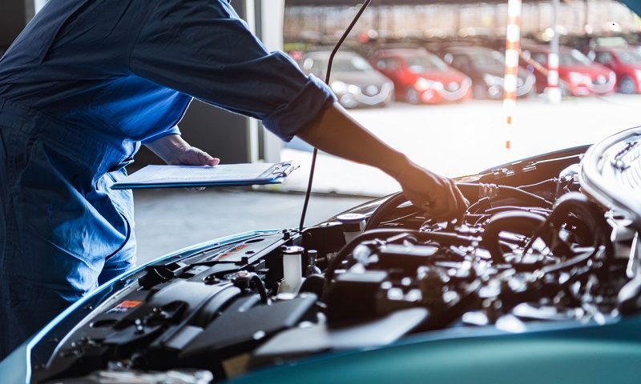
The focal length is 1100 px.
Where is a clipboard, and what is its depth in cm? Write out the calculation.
Pixel: (206, 176)
Edges: (111, 186), (297, 166)
Size in the image = sqrt((297 - 111)^2 + (186 - 166)^2) = 187 px
Actual size: about 30.0 cm
Distance = focal length * actual size / size in the image = 1100 * 30.0 / 187 = 176.5 cm
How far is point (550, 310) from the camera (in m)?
1.43
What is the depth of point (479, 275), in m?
1.51
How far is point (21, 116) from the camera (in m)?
1.77
